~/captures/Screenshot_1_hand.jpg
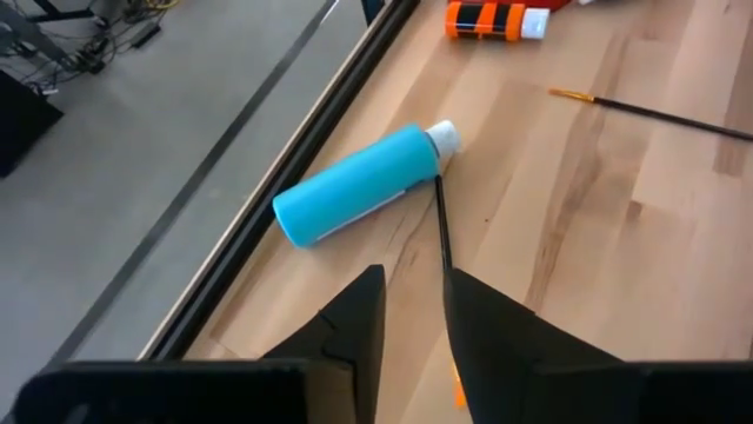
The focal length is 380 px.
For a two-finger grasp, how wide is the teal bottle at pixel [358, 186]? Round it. 0.05m
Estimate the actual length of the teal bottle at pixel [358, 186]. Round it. 0.16m
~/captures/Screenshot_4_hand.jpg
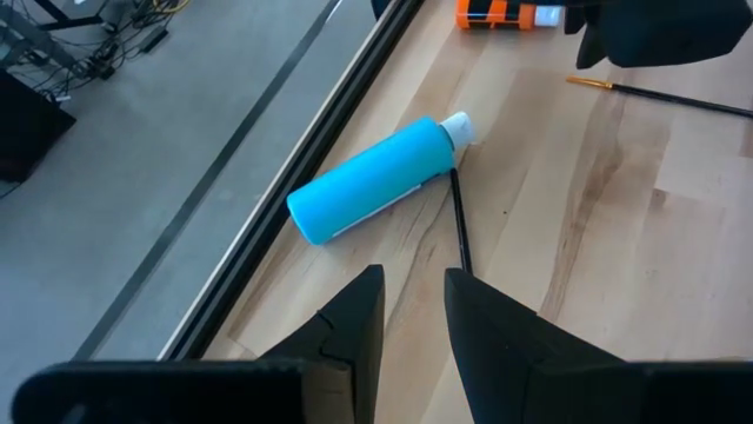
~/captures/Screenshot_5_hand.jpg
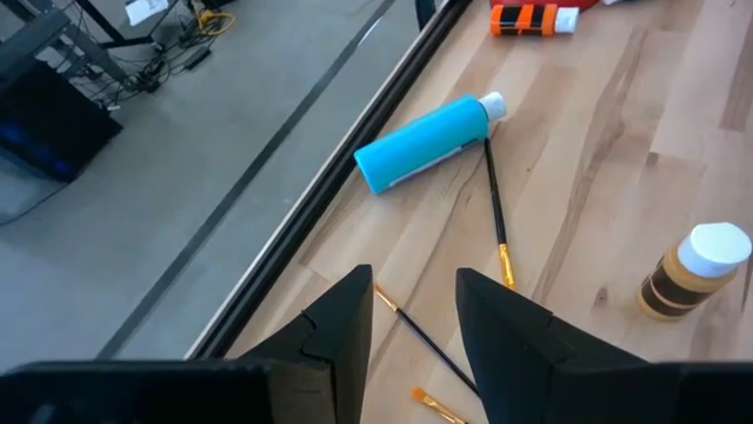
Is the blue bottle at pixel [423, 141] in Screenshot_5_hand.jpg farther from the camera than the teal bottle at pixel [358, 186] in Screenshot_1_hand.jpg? yes
